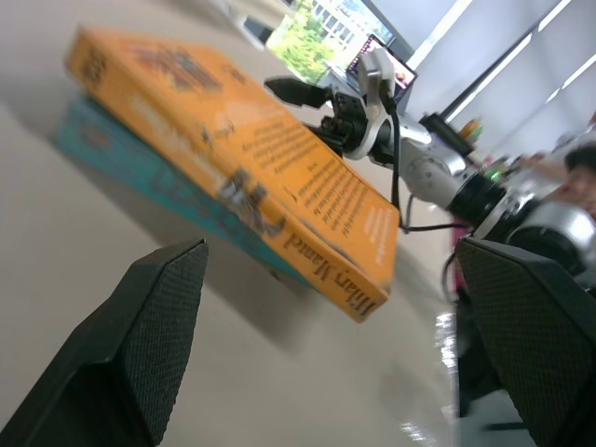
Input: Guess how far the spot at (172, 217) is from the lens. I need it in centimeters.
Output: about 23.9 cm
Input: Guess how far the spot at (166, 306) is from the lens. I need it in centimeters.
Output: about 7.3 cm
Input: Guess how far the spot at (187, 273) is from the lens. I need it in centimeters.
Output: about 8.7 cm
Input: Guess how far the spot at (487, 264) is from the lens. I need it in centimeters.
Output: about 8.9 cm
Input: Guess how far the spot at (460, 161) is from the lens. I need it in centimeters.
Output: about 41.3 cm
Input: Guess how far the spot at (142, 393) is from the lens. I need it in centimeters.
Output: about 6.3 cm
